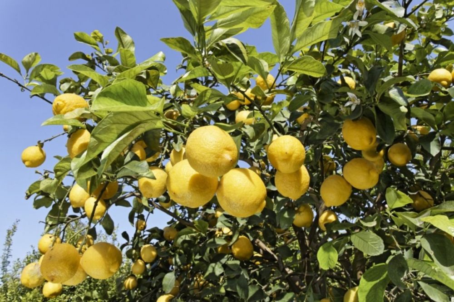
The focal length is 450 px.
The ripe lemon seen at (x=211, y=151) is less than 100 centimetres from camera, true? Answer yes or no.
yes
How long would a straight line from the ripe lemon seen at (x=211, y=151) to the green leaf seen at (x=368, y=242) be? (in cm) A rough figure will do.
36 centimetres
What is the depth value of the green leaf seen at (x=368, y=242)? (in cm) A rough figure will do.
81 centimetres
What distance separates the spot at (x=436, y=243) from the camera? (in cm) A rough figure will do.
78 centimetres
